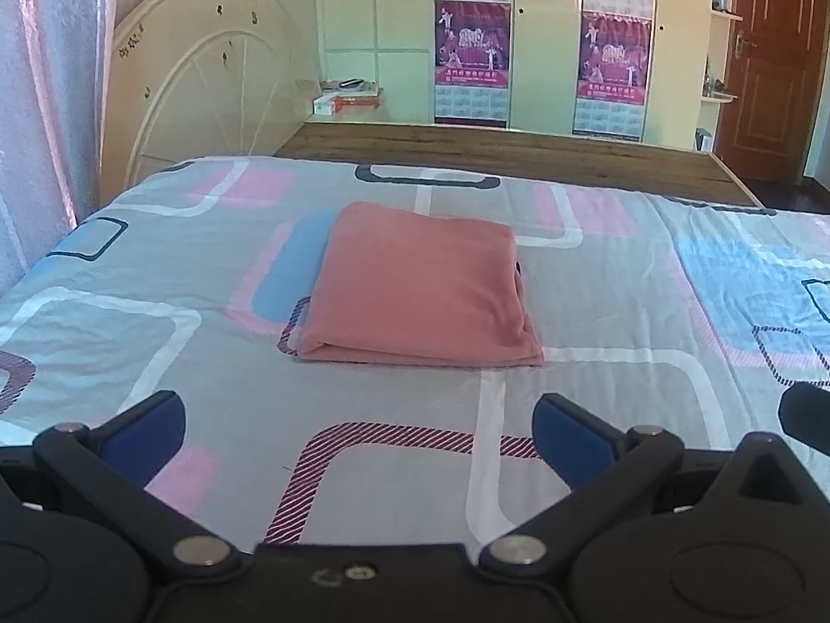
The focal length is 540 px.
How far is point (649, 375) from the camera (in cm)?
49.4
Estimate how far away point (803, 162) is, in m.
2.78
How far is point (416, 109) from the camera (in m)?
2.76
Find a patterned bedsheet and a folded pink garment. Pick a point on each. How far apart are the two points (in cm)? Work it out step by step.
Patterned bedsheet: pixel (624, 299), depth ≈ 60.5 cm
Folded pink garment: pixel (421, 289), depth ≈ 59.1 cm
Offset across the image ≈ 25.9 cm
Depth offset = 60.5 − 59.1 = 1.4 cm
Total distance = √(offset across the image² + depth offset²) = √(25.9² + 1.4²) = 25.9 cm
